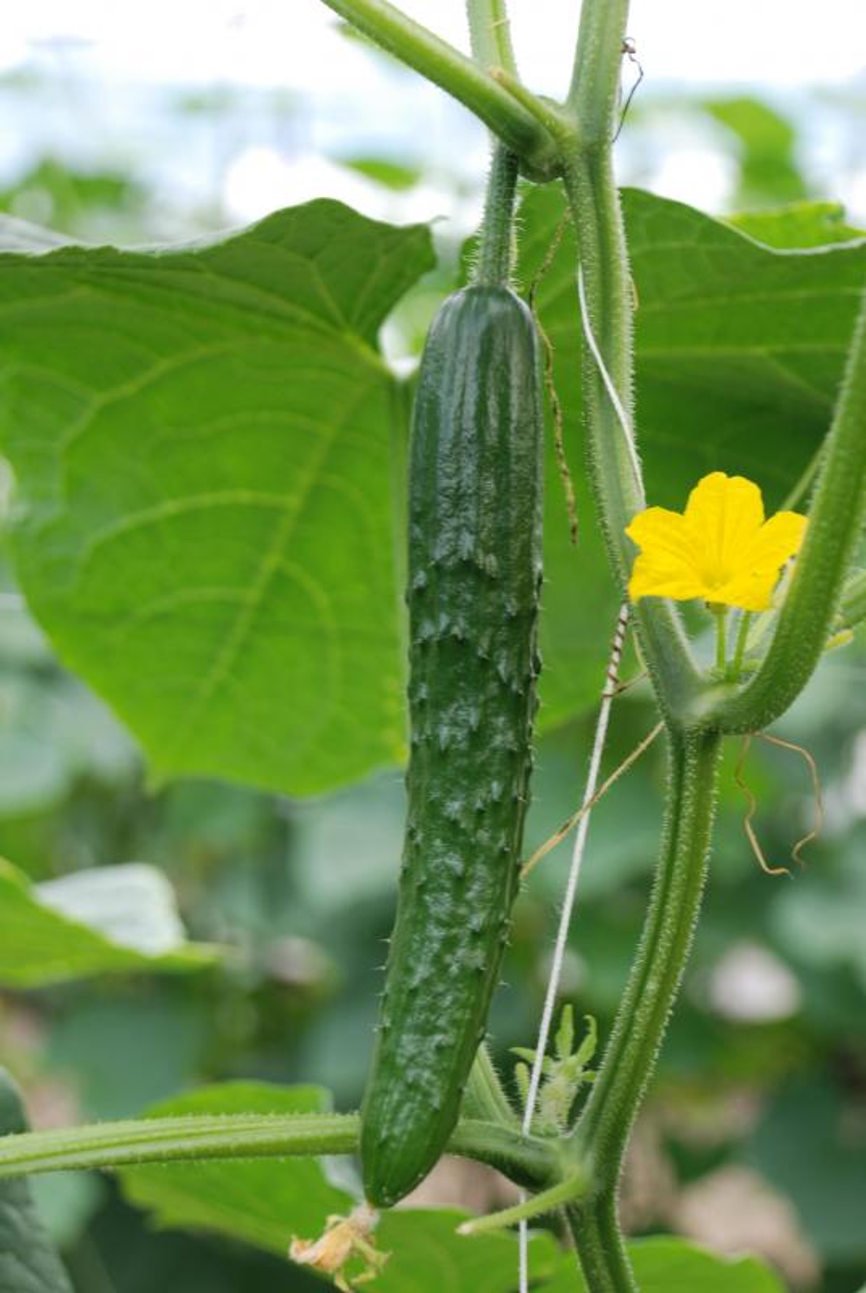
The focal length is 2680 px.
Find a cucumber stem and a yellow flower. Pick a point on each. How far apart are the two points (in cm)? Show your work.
Cucumber stem: at (498, 222), depth ~ 63.5 cm
Yellow flower: at (714, 547), depth ~ 60.5 cm
Gap across the image ~ 9.2 cm
Depth gap = 63.5 - 60.5 = 3.0 cm
Total distance = sqrt(gap across the image**2 + depth gap**2) = sqrt(9.2**2 + 3.0**2) = 9.7 cm
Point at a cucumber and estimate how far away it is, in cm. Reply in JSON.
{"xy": [458, 720], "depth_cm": 63.0}
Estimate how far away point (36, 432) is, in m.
0.905
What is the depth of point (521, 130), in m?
0.627
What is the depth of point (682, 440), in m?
0.894
